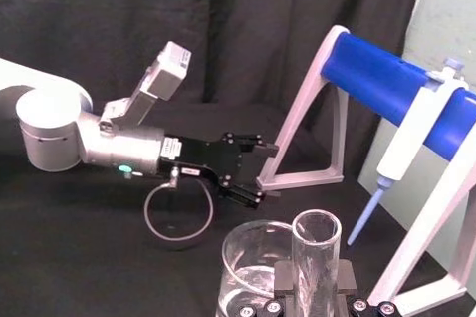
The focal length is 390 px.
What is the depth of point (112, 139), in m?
0.43
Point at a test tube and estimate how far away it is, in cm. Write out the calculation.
Location: (316, 226)
Edges: (293, 281), (336, 281)
Apparent span = 336 − 293 = 43 px
True span ≈ 1.5 cm
Distance = focal length × true span / apparent span = 390 × 1.5 / 43 = 13.6 cm
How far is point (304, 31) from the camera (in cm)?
91.9
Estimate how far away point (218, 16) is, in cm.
84.4
